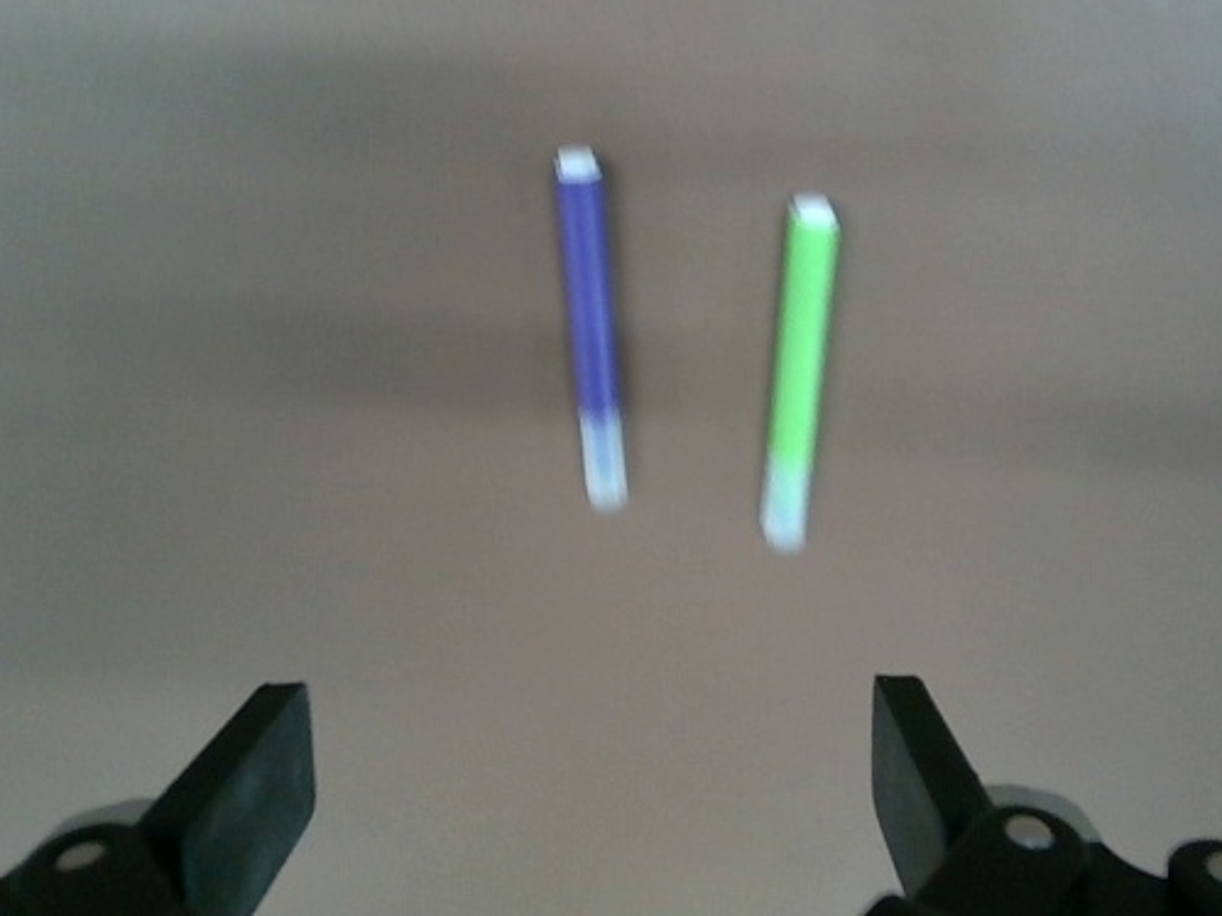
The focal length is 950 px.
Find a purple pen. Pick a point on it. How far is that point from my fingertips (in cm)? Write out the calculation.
Where the fingertips would meet: at (597, 697), depth ≈ 16.4 cm
Purple pen: at (591, 329), depth ≈ 34.6 cm
Forward = object depth - fingertip depth = 34.6 - 16.4 = 18.2 cm
Right of the fingertips ≈ -1.3 cm
Down from the fingertips ≈ -6.6 cm
Total distance = √(forward² + right² + down²) = √(18.2² + (-1.3)² + (-6.6)²) = 19.4 cm
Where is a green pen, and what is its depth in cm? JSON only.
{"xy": [797, 371], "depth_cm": 34.8}
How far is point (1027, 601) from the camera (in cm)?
38.2
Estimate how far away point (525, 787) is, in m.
0.427
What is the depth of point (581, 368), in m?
0.353
